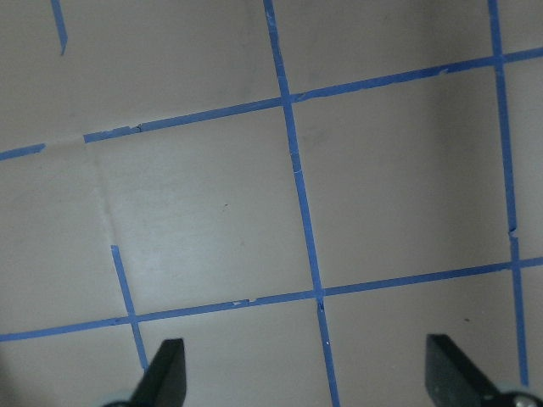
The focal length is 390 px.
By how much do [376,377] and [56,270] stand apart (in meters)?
0.440

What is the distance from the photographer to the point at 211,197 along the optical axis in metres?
0.484

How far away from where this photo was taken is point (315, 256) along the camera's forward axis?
0.489 metres

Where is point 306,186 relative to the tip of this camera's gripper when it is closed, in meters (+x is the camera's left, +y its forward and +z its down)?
(-0.028, 0.314, -0.079)

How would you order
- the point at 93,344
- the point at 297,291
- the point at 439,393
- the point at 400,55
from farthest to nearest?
1. the point at 93,344
2. the point at 297,291
3. the point at 400,55
4. the point at 439,393

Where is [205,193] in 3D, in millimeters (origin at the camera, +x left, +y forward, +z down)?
(83, 484, -12)

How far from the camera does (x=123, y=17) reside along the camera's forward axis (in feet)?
1.488

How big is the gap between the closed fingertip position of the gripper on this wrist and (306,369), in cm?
39.3

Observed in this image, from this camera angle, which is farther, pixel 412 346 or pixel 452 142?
pixel 412 346

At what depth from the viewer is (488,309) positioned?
486 millimetres

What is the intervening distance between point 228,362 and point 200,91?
349mm

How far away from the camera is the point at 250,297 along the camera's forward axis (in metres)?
0.504

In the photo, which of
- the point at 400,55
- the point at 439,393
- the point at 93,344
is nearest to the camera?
the point at 439,393

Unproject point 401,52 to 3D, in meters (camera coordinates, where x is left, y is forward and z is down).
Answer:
(-0.143, 0.439, -0.169)

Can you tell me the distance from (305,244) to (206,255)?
12.6 cm

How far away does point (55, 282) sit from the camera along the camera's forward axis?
51.9 centimetres

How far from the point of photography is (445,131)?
45.1 centimetres

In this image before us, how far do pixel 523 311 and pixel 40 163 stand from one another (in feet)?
2.054

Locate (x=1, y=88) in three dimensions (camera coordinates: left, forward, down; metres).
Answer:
(0.332, 0.478, -0.140)

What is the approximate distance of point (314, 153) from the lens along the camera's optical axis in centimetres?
46.6

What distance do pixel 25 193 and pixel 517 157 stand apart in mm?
598

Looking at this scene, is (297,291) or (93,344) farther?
(93,344)

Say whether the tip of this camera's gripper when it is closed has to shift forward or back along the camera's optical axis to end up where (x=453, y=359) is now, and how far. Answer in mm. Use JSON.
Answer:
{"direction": "back", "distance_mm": 36}

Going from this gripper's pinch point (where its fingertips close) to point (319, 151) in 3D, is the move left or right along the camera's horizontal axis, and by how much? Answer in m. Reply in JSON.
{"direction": "right", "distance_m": 0.043}

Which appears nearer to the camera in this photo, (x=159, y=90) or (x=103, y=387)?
(x=159, y=90)

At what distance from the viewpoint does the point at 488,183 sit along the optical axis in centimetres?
45.8

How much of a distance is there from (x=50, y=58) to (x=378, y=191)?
1.381ft
